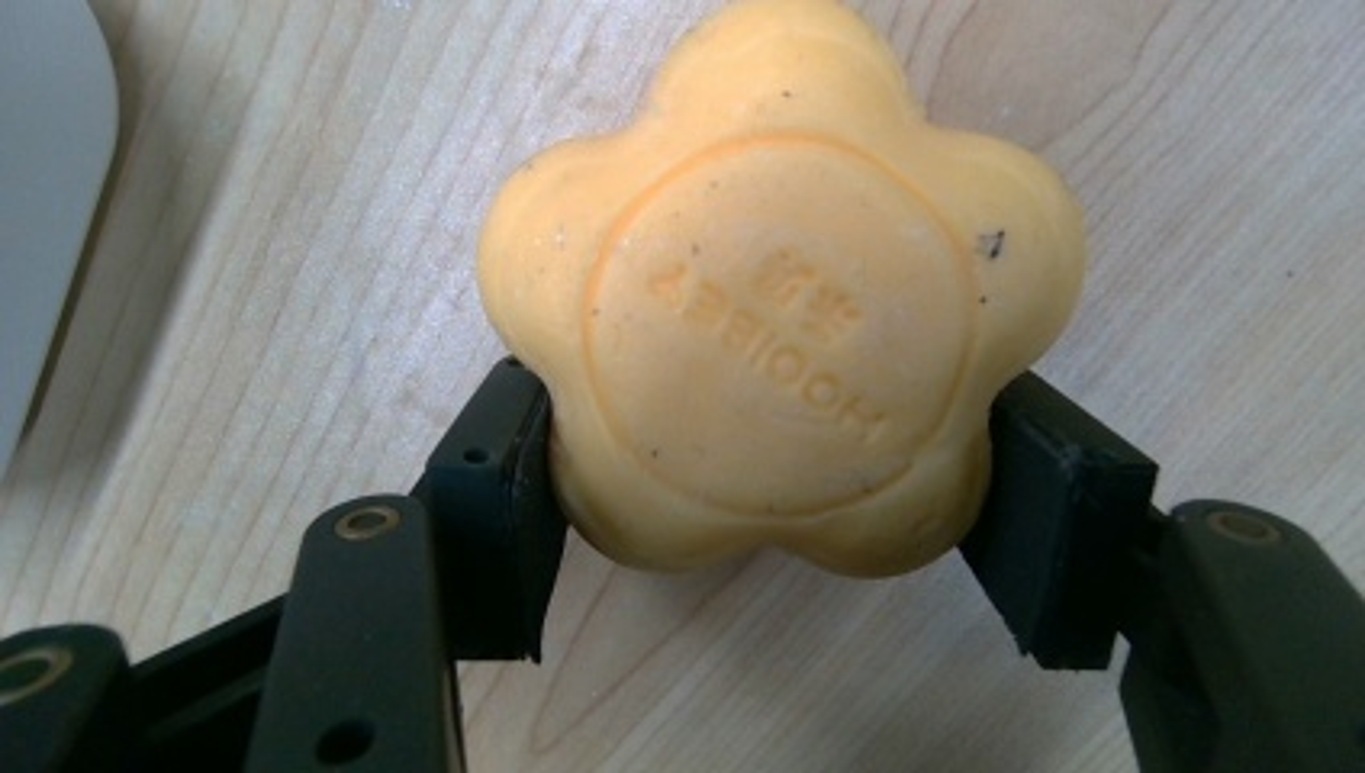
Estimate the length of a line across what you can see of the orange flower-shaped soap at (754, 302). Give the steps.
Actual size ~ 5.6 cm
Endpoints: (559, 148), (986, 487)
Size in the image = sqrt((986 - 559)**2 + (487 - 148)**2) = 545 px
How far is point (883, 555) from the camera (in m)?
0.072
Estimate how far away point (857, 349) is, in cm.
6.3
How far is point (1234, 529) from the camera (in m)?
0.067
